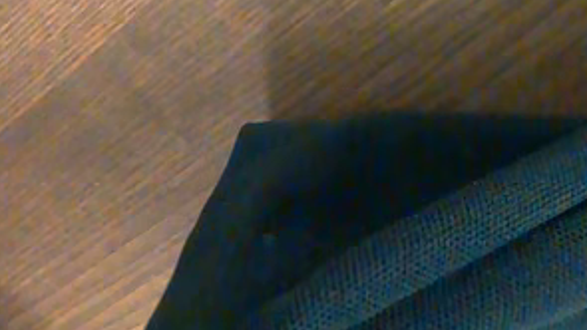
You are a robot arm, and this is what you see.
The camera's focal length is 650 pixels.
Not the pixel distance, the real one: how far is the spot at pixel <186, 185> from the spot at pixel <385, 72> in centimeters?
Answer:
Around 8.8 centimeters.
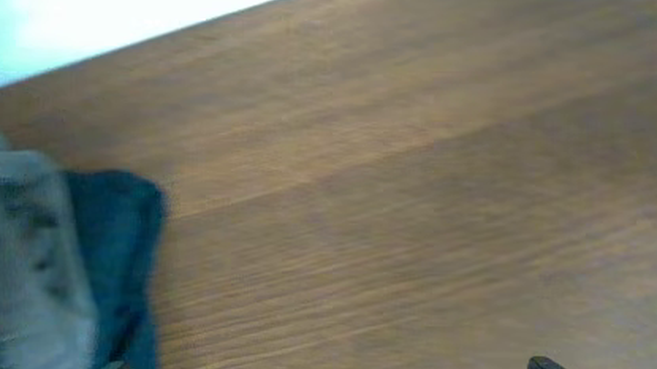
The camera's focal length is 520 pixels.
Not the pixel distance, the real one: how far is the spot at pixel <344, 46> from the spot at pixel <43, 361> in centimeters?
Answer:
Around 27.2 centimeters.
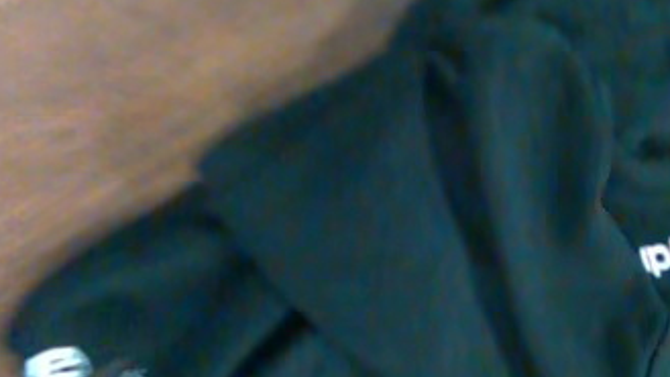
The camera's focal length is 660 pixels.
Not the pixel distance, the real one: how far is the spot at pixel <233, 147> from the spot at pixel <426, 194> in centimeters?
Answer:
Around 6.9 centimeters.
